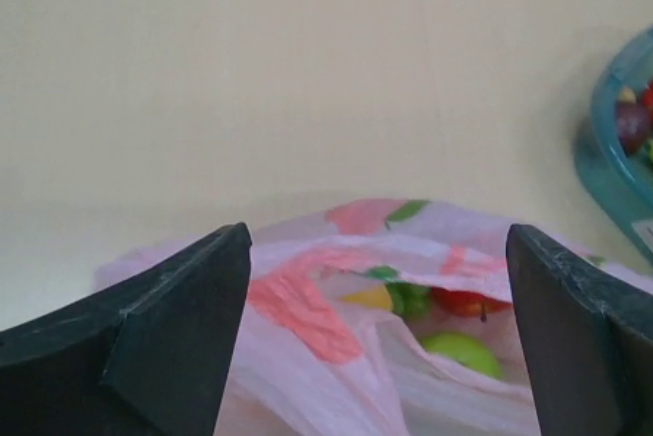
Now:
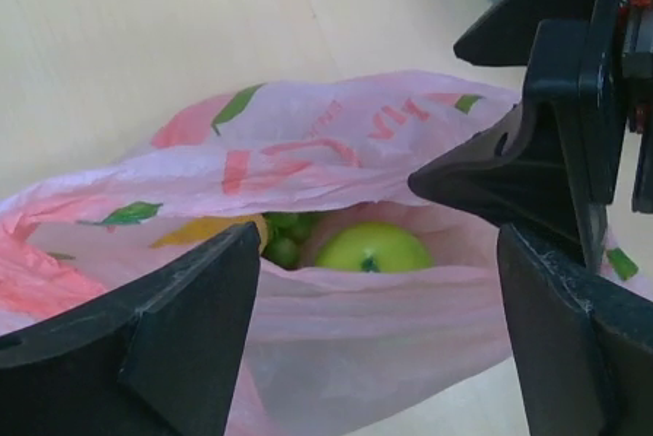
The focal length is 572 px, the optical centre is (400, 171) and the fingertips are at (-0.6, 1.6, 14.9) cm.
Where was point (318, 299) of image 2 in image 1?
[440, 382]
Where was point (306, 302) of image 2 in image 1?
[433, 382]
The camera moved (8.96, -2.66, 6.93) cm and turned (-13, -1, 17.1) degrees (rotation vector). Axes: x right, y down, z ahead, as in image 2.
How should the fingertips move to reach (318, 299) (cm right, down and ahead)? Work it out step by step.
Same point in image 1: (440, 382)
Lens distortion: small
Without the rotation = (440, 382) rotated by (13, 1, -17.1) degrees = (486, 225)
Parallax in x = 486 − 318 = 168 px
Pixels from centre = 486 − 400 = 86 px
Depth = (focal length × move right − pixels from centre × move ahead) / parallax = (572 × 8.96 − 86 × 6.93) / 168 = (5125.12 − 595.98) / 168 = 4529.14 / 168 = 27.0 cm
Right of the camera = (x − centre x) × depth / focal length = (318 − 400) × 27.0 / 572 = -3.9 cm
Down from the camera = (y − centre y) × depth / focal length = (299 − 171) × 27.0 / 572 = 6.0 cm
From the fingertips = (right, down, depth) − fingertips = (-3.9, 6.0, 27.0) − (-0.6, 1.6, 14.9) = (-3.3, 4.4, 12.1) cm
If I closed now, would that point be between the fingertips? no
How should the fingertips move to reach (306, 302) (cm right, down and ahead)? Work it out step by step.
Same point in image 1: (433, 382)
Lens distortion: small
Without the rotation = (433, 382) rotated by (13, 1, -17.1) degrees = (480, 227)
Parallax in x = 480 − 306 = 174 px
Pixels from centre = 480 − 400 = 80 px
Depth = (focal length × move right − pixels from centre × move ahead) / parallax = (572 × 8.96 − 80 × 6.93) / 174 = (5125.12 − 554.4) / 174 = 4570.72 / 174 = 26.3 cm
Right of the camera = (x − centre x) × depth / focal length = (306 − 400) × 26.3 / 572 = -4.3 cm
Down from the camera = (y − centre y) × depth / focal length = (302 − 171) × 26.3 / 572 = 6.0 cm
From the fingertips = (right, down, depth) − fingertips = (-4.3, 6.0, 26.3) − (-0.6, 1.6, 14.9) = (-3.7, 4.4, 11.4) cm
If I closed now, would that point be between the fingertips? no
